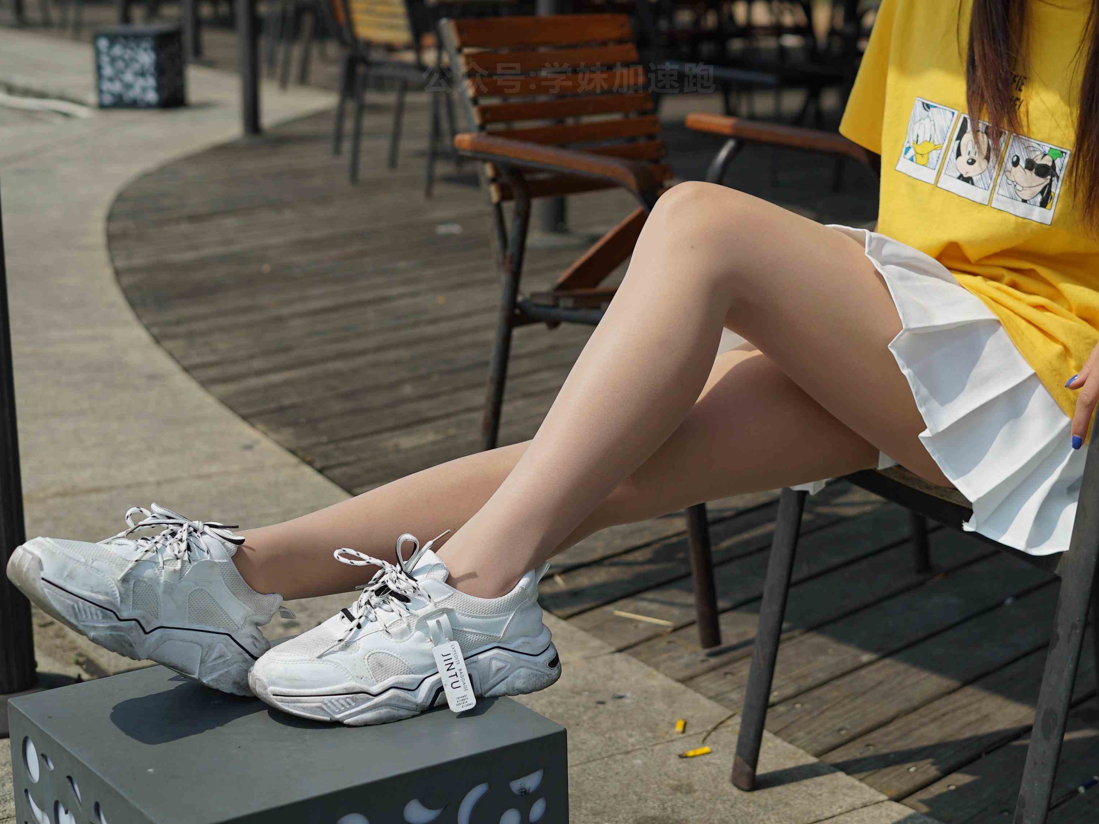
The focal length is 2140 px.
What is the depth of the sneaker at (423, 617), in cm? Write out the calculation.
Opposite edges: (250, 675), (549, 629)
Real size across the line of sight ~ 26.6 cm
Size in the image = sqrt((549 - 250)**2 + (675 - 629)**2) = 303 px
Distance from the camera = focal length * real size / size in the image = 2140 * 26.6 / 303 = 187.9 cm
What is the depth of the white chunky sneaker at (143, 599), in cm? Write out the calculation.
Opposite edges: (13, 552), (269, 645)
Real size across the line of sight ~ 23.7 cm
Size in the image = sqrt((269 - 13)**2 + (645 - 552)**2) = 272 px
Distance from the camera = focal length * real size / size in the image = 2140 * 23.7 / 272 = 186.5 cm
